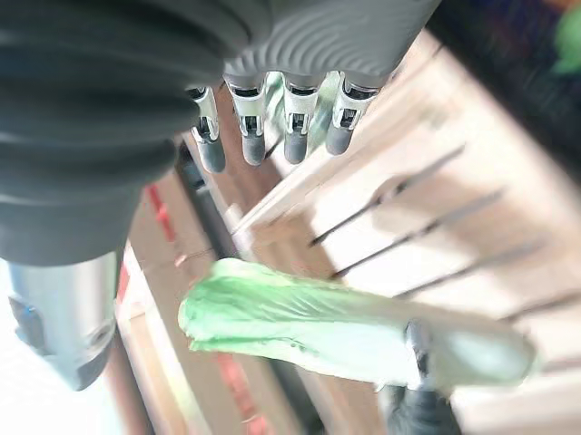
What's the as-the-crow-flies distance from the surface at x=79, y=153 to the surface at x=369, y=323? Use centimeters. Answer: about 18.1 centimeters
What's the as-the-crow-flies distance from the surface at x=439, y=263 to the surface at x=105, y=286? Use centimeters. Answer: about 52.4 centimeters
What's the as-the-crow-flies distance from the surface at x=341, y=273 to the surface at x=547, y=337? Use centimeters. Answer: about 32.6 centimeters
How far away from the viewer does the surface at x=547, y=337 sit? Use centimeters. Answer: about 41.4 centimeters
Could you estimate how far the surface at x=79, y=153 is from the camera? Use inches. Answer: about 2.0 inches
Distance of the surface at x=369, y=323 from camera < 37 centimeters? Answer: yes
